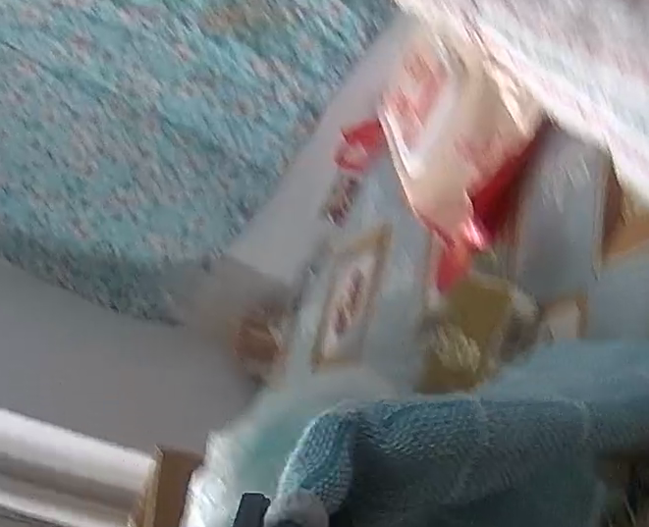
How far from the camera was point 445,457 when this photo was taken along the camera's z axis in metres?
0.124

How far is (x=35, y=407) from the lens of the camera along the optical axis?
1799 millimetres

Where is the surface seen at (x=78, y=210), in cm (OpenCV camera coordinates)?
(-72.0, -16.6, 208.5)

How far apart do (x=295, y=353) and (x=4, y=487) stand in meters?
1.360

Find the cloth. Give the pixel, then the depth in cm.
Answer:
(434,468), 12.3 cm

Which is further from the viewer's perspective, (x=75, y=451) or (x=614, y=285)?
(x=75, y=451)

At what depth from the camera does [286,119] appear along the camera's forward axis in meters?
1.956

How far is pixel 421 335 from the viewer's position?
1.638 ft

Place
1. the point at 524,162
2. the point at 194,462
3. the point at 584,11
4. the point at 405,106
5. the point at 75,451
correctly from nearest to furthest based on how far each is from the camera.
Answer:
the point at 584,11 → the point at 524,162 → the point at 405,106 → the point at 194,462 → the point at 75,451

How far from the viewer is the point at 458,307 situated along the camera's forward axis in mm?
393

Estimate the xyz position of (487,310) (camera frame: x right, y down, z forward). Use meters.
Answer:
(0.083, 0.023, 0.368)

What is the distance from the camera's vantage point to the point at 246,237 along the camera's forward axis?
2133mm

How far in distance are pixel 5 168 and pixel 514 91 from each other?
193.2 centimetres

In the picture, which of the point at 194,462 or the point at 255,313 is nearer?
the point at 194,462

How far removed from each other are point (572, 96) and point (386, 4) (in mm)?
1607

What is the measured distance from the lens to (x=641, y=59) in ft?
0.774

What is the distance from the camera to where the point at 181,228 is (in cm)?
211.6

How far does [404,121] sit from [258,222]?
1615 millimetres
